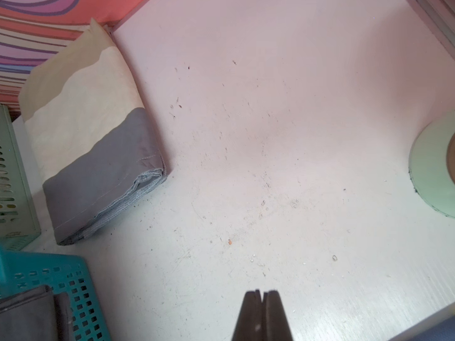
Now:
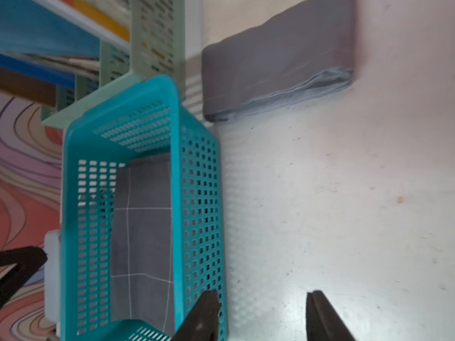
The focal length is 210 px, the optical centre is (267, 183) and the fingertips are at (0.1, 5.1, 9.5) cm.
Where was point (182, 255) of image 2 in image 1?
out of view
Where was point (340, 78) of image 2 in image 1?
[154, 176]
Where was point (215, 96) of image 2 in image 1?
[63, 223]
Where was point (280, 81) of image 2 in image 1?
[116, 190]
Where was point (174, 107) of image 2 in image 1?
out of view
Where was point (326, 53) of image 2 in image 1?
[136, 163]
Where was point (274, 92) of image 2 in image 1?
[113, 201]
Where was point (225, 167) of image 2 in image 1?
[98, 278]
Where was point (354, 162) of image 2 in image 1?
[193, 228]
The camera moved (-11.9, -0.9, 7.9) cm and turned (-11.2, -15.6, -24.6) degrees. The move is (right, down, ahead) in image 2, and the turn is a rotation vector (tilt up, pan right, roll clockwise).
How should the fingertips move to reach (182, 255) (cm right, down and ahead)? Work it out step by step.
Match in image 1: out of view, so can't triangulate
Depth ≈ 21.4 cm
Right of the camera ≈ -8.7 cm
Down from the camera ≈ 6.8 cm
Offset = (right, down, depth) - fingertips = (-8.7, 6.8, 21.4) - (0.1, 5.1, 9.5) = (-8.8, 1.7, 11.9) cm
Would closing now pinch that exact spot? no
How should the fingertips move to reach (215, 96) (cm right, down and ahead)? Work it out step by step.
Match in image 1: (63, 223)
Lens distortion: small
Without the rotation = (63, 223) rotated by (11.2, 15.6, 24.6) degrees = (158, 116)
Disparity in x = 158 - 215 = -57 px
Pixels from centre = 158 - 267 = -109 px
Depth = (focal length · move right - pixels from centre · move ahead) / disparity = (210 · (-11.9) - (-109) · 7.9) / (-57) = (-2499 - (-861.1)) / (-57) = -1637.9 / (-57) = 28.7 cm
Right of the camera ≈ -7.1 cm
Down from the camera ≈ -11.1 cm
Offset = (right, down, depth) - fingertips = (-7.1, -11.1, 28.7) - (0.1, 5.1, 9.5) = (-7.2, -16.2, 19.2) cm
Would closing now pinch that exact spot? no
